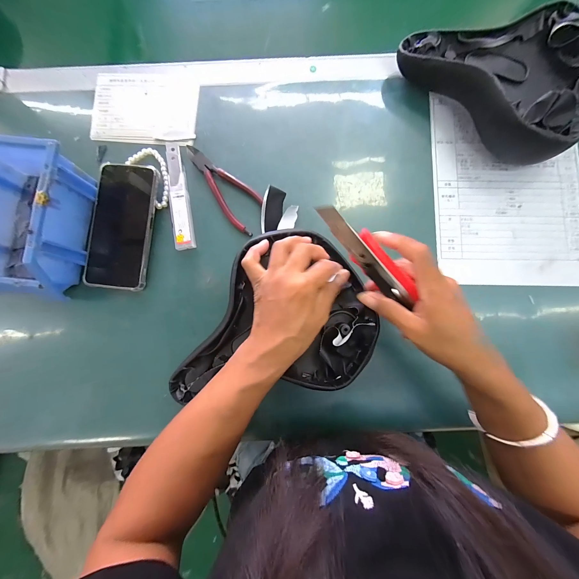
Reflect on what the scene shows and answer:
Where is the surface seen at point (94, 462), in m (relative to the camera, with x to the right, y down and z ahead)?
(-0.552, 0.489, 0.698)

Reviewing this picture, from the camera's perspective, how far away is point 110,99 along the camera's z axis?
36.7 cm

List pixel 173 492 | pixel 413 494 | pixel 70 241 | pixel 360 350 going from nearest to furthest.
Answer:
pixel 413 494, pixel 173 492, pixel 360 350, pixel 70 241

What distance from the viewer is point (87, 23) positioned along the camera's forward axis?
67.3 cm

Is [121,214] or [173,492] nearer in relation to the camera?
[173,492]

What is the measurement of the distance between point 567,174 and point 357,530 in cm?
51.3

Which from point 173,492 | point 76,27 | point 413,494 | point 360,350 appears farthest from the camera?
point 76,27

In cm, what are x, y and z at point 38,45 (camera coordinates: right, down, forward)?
(-65.8, -64.0, 64.6)

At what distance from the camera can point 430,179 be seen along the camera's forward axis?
354mm

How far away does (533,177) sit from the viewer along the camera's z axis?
0.354 metres

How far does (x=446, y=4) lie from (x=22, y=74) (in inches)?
48.79

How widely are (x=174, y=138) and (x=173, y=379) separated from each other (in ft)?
1.077

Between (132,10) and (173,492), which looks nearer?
(173,492)

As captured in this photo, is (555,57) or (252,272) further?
(555,57)

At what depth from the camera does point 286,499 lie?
0.499 ft

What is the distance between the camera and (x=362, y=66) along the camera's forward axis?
364mm

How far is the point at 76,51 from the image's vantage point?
0.691m

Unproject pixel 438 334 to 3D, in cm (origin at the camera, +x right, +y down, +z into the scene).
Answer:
(12.5, 3.8, 20.8)

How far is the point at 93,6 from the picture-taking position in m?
0.660

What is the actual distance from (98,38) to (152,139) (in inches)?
27.35

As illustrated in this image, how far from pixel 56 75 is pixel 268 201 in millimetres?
401

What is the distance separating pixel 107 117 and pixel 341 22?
3.473 feet

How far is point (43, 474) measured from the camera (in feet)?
2.194
